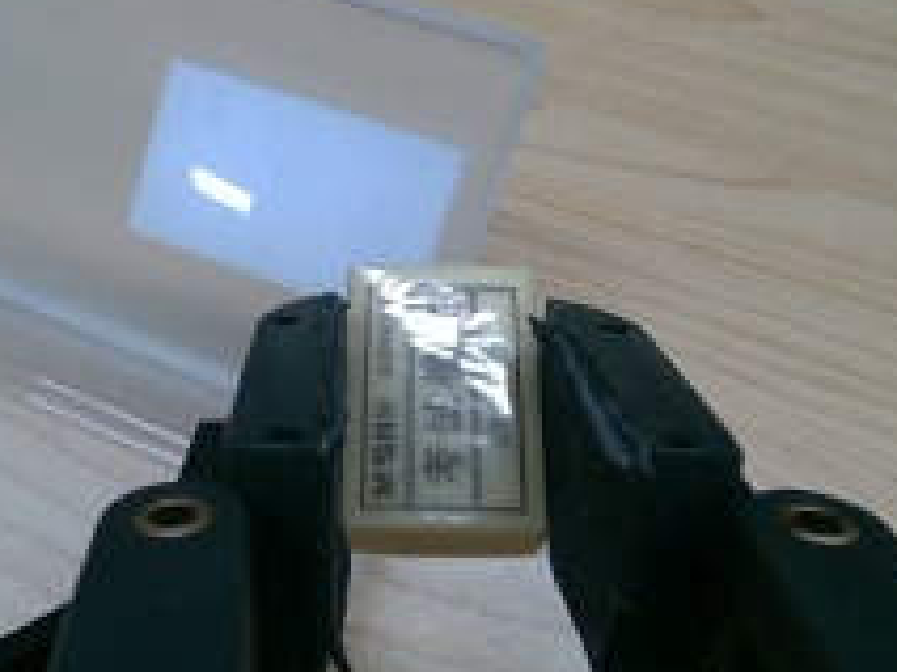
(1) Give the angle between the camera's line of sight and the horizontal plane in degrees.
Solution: 56 degrees
